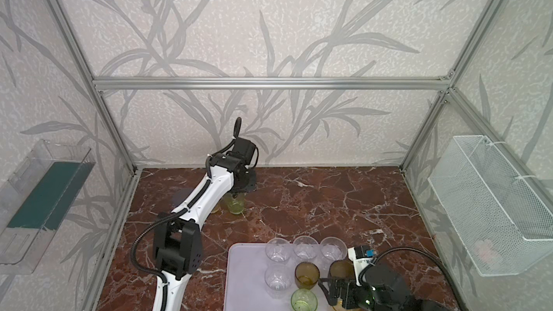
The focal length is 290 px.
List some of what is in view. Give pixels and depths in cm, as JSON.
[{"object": "olive green textured cup", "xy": [306, 275], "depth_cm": 90.6}, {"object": "clear cup", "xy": [277, 249], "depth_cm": 92.7}, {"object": "green cup back", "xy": [304, 301], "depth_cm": 86.5}, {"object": "clear cup", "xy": [305, 247], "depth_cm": 94.0}, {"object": "clear faceted cup", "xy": [334, 248], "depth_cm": 94.0}, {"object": "lilac plastic tray", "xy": [259, 287], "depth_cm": 90.0}]
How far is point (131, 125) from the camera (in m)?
1.12
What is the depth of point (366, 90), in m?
1.02
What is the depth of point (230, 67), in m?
0.95
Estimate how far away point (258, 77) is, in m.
0.97
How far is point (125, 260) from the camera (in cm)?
96.5
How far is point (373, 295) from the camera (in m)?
0.59
